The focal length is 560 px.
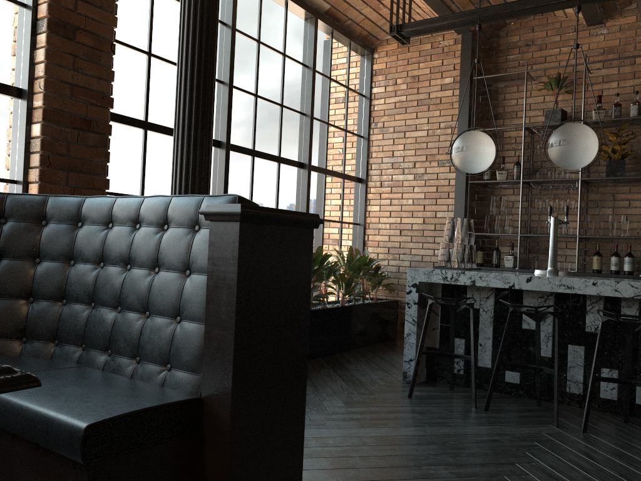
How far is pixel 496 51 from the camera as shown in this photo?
20.9 feet

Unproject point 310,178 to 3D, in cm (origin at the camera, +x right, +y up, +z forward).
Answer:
(-11, 64, 579)

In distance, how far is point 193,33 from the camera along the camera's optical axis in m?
2.81

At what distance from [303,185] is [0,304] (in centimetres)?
368

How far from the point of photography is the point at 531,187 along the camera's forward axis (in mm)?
6111

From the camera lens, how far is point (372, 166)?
677 centimetres

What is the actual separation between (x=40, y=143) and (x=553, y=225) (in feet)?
11.5

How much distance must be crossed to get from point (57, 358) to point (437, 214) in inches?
185

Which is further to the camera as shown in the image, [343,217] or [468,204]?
[343,217]

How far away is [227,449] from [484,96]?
18.6 feet

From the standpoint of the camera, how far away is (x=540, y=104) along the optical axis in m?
6.09

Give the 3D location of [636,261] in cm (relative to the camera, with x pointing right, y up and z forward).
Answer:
(315, -21, 552)

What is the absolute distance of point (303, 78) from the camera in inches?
227

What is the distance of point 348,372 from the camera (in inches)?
181

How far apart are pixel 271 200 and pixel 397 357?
1.95 metres

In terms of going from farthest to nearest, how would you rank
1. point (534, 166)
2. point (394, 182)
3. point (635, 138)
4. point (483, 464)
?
point (394, 182) → point (534, 166) → point (635, 138) → point (483, 464)

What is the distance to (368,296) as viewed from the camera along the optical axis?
6.74 m

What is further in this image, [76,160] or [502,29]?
[502,29]

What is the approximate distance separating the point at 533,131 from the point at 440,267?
257 cm

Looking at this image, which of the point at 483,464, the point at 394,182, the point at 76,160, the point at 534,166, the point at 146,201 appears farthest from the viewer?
the point at 394,182

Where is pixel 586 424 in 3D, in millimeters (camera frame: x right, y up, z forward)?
(1580, -1093, 3302)

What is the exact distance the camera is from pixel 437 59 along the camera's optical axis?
6358 millimetres

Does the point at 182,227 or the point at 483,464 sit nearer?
the point at 182,227
